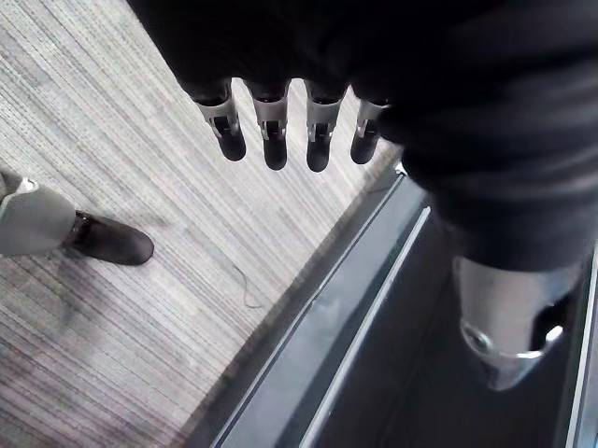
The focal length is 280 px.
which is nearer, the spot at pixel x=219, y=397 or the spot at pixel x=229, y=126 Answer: the spot at pixel x=229, y=126
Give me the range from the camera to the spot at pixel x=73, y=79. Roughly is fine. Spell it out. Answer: forty-eight centimetres
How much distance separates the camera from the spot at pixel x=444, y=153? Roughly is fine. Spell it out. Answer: six centimetres
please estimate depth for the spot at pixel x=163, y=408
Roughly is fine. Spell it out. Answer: fifty-one centimetres
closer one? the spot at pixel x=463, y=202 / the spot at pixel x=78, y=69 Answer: the spot at pixel x=463, y=202
